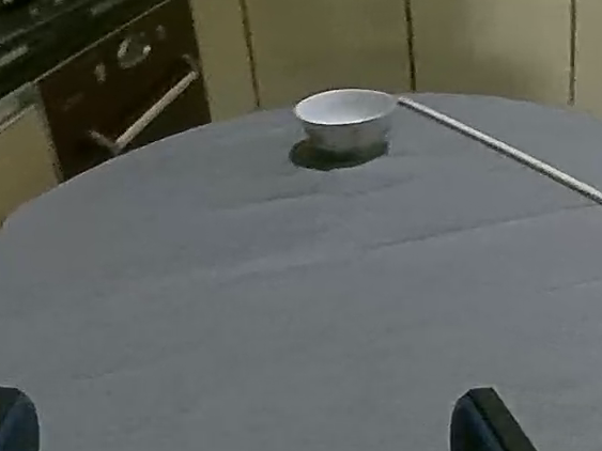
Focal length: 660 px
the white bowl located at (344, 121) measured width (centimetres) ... 9.9
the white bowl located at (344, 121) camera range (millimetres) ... 703
